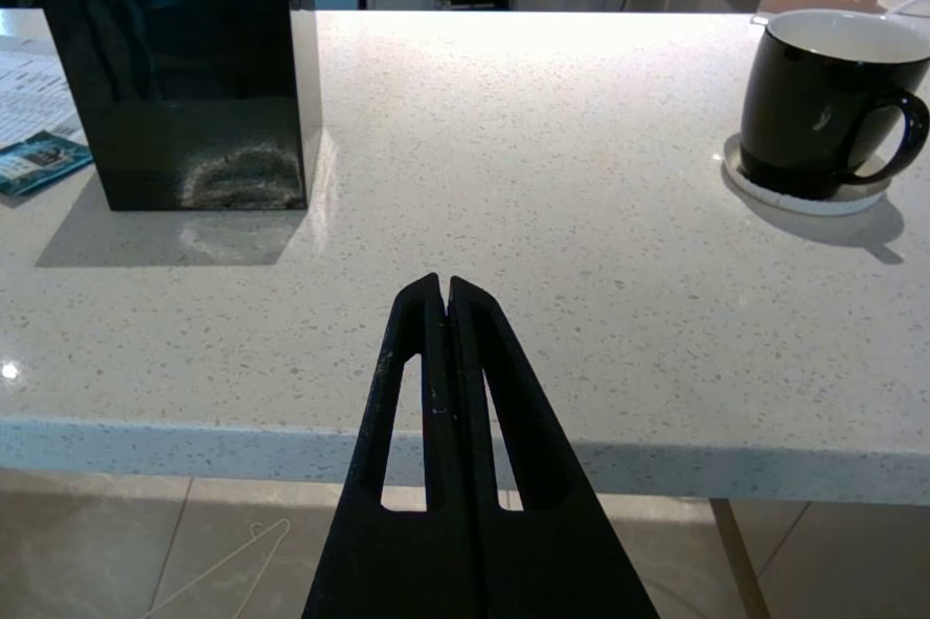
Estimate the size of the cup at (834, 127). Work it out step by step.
Real span: about 12.2 cm
Edges: (826, 197), (849, 12)
Span in pixels = sqrt((849 - 826)^2 + (197 - 12)^2) = 186 px
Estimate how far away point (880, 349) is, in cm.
34.6
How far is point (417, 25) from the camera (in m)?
0.722
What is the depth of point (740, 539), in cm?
123.9
